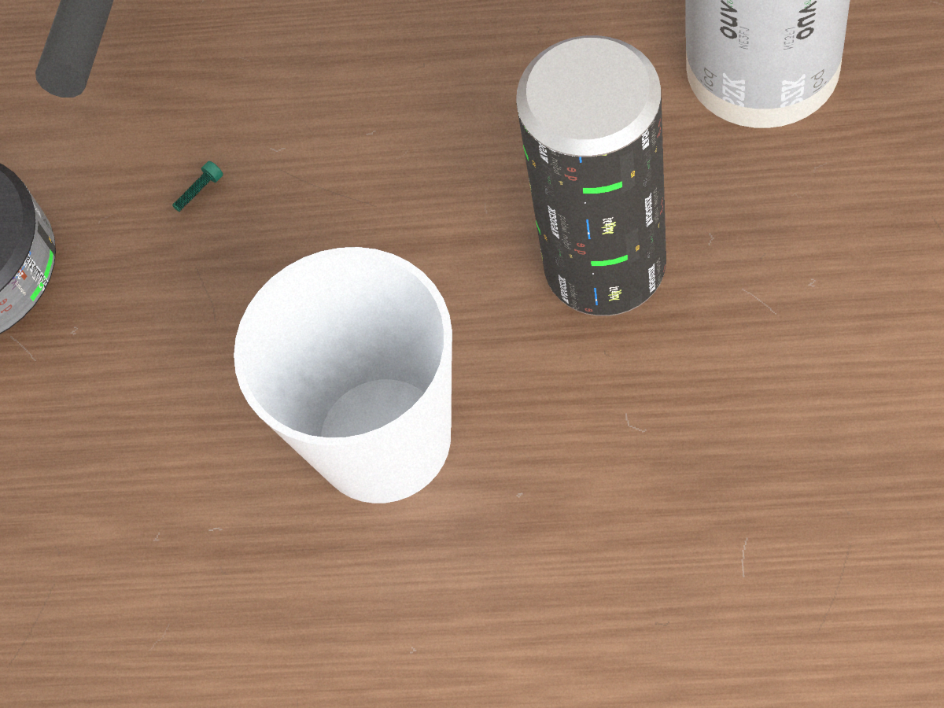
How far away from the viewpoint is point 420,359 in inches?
26.87

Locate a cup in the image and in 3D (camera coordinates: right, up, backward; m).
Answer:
[352,369], at (-0.050, -0.006, -0.700)

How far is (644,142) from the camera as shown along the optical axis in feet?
1.990

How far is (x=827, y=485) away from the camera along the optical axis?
670mm

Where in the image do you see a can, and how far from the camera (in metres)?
(595,171), 0.608 metres

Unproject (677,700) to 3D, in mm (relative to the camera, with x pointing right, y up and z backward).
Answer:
(79, -133, -639)

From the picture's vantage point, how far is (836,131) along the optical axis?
2.434 ft

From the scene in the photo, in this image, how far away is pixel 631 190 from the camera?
62.7 centimetres

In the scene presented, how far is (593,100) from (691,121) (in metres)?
0.160

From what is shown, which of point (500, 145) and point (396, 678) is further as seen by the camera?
point (500, 145)

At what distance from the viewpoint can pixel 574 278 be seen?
686 mm

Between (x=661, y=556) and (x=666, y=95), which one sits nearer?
(x=661, y=556)

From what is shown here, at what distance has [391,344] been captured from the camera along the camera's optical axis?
0.686m

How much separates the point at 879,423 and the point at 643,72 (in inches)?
7.16

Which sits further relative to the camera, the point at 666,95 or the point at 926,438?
the point at 666,95

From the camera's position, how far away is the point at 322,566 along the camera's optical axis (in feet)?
2.232

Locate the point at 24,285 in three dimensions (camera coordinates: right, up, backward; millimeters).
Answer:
(-197, 30, -734)

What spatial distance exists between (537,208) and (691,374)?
10.1 centimetres

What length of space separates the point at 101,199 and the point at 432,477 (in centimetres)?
21.5
